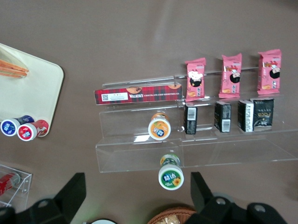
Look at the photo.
what in-plane offset gets the end effector aligned with the green-lidded cup near [170, 176] in the wrist cam view
[centimetres]
Right 5.1 cm and down 11.6 cm
Determine if the end effector, advanced 30 cm along its pointing direction, would still be short of the green-lidded cup near [170, 176].
No
